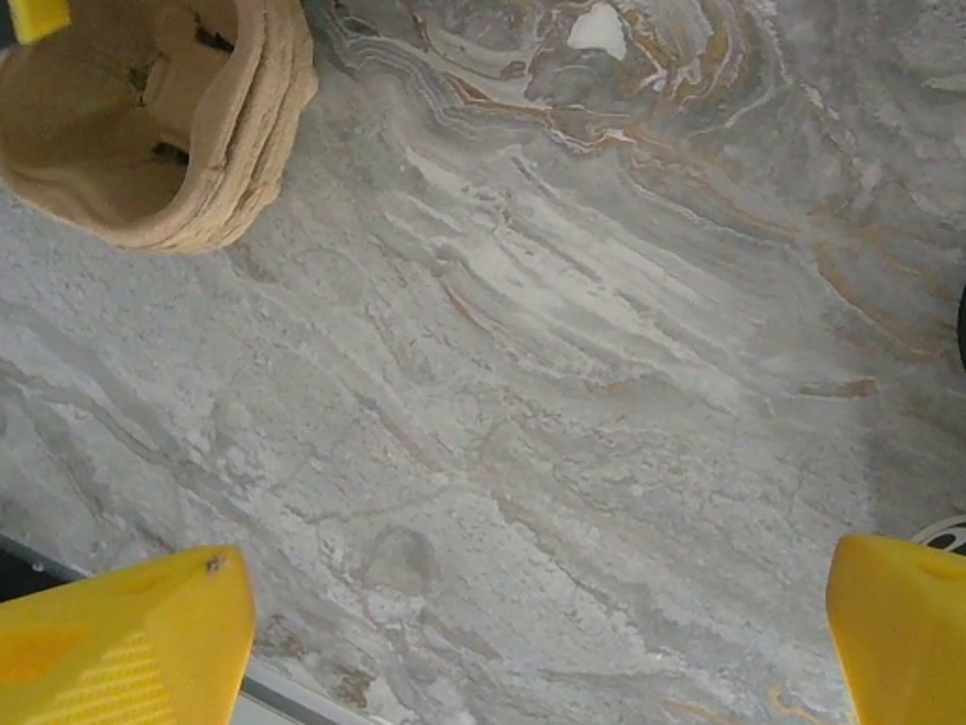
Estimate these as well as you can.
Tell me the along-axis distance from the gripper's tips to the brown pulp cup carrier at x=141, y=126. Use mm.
210 millimeters
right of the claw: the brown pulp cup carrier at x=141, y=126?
No
